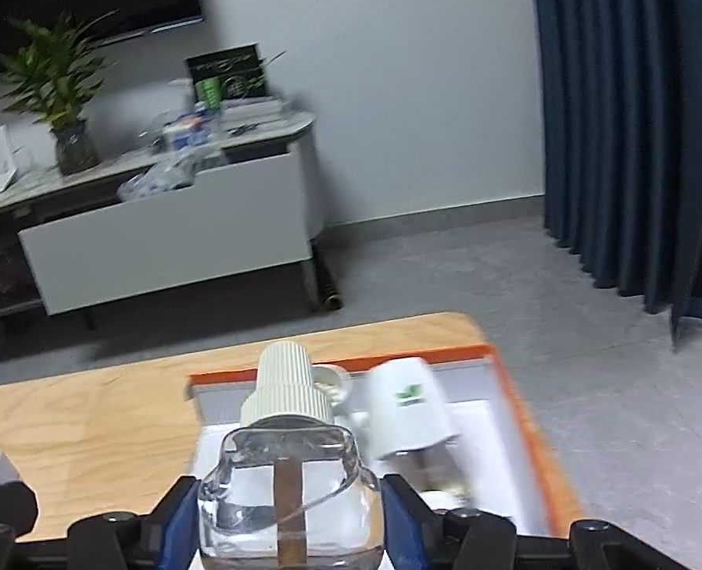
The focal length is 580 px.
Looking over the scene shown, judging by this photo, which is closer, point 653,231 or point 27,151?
point 653,231

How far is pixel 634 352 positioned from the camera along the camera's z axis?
1098 mm

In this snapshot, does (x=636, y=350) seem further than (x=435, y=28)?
No

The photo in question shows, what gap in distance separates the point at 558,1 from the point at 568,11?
0.066 metres

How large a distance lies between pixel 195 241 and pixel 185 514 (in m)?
1.111

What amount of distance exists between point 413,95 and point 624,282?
0.750 metres

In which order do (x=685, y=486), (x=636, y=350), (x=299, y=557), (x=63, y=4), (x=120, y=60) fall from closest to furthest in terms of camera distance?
(x=299, y=557), (x=685, y=486), (x=636, y=350), (x=63, y=4), (x=120, y=60)

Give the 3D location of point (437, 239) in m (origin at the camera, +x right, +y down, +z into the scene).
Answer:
(0.256, -0.137, 1.717)

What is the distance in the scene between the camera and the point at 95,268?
3.765ft

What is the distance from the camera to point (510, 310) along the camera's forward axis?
131.1 centimetres

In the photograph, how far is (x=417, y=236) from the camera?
1.752 metres

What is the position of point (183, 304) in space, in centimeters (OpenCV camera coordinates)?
(-44.7, 4.7, 151.6)

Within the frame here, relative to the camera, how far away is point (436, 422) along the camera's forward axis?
12.99 inches

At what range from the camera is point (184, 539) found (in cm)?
10.3

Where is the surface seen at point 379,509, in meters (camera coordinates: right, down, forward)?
(0.007, 0.049, 0.122)

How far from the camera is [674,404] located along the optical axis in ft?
3.097

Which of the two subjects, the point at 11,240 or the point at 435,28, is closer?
the point at 11,240

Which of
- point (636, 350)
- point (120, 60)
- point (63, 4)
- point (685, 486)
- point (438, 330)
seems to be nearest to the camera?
point (438, 330)

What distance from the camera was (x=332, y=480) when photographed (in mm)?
124

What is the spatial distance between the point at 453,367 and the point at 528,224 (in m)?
1.428

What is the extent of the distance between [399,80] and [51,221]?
0.972m

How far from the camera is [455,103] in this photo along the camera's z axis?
1.589 m

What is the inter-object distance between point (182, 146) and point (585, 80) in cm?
96.2
